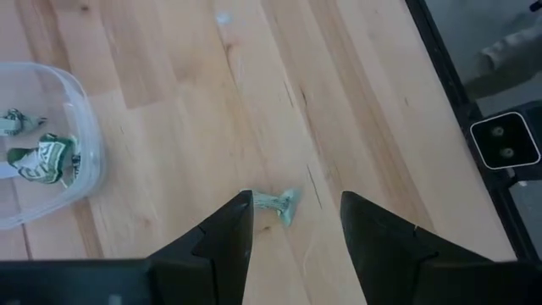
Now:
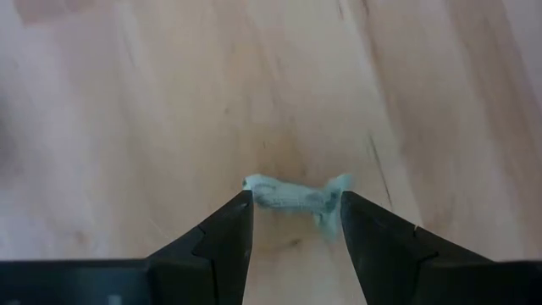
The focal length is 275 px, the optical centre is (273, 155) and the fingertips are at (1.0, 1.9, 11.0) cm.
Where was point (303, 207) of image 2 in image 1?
[271, 206]
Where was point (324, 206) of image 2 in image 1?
[282, 205]
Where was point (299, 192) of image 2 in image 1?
[268, 198]
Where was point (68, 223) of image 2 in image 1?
[141, 214]
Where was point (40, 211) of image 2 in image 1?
[126, 207]
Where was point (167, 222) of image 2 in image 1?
[195, 215]
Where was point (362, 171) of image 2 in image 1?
[303, 186]
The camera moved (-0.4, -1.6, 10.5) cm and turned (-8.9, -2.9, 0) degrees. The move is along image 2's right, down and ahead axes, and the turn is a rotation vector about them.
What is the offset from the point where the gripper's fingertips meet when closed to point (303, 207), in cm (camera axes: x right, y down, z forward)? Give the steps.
Match in image 1: (271, 206)
Lens distortion: small
With the camera's turn undone = (271, 206) rotated by (8.9, 2.9, 0) degrees = (285, 163)
Disparity in y = 163 - 207 = -44 px
Pixels from centre = 163 - 155 = 8 px
Depth = (focal length × move down - pixels from centre × move ahead) / disparity = (275 × (-1.6) - 8 × 10.5) / (-44) = (-440 - 84) / (-44) = -524 / (-44) = 11.9 cm
Right of the camera = (x - centre x) × depth / focal length = (303 - 273) × 11.9 / 275 = 1.3 cm
Down from the camera = (y - centre y) × depth / focal length = (207 - 155) × 11.9 / 275 = 2.3 cm
Offset = (right, down, depth) - fingertips = (1.3, 2.3, 11.9) - (1.0, 1.9, 11.0) = (0.3, 0.4, 0.9) cm
Is that point where the fingertips would close? maybe
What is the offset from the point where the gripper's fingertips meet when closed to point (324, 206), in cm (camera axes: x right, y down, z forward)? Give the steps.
Match in image 1: (282, 205)
Lens distortion: small
With the camera's turn undone = (282, 205) rotated by (8.9, 2.9, 0) degrees = (296, 162)
Disparity in y = 162 - 206 = -44 px
Pixels from centre = 162 - 155 = 7 px
Depth = (focal length × move down - pixels from centre × move ahead) / disparity = (275 × (-1.6) - 7 × 10.5) / (-44) = (-440 - 73.5) / (-44) = -513.5 / (-44) = 11.7 cm
Right of the camera = (x - centre x) × depth / focal length = (324 - 273) × 11.7 / 275 = 2.2 cm
Down from the camera = (y - centre y) × depth / focal length = (206 - 155) × 11.7 / 275 = 2.2 cm
Offset = (right, down, depth) - fingertips = (2.2, 2.2, 11.7) - (1.0, 1.9, 11.0) = (1.2, 0.3, 0.7) cm
Is that point where the fingertips would close? maybe
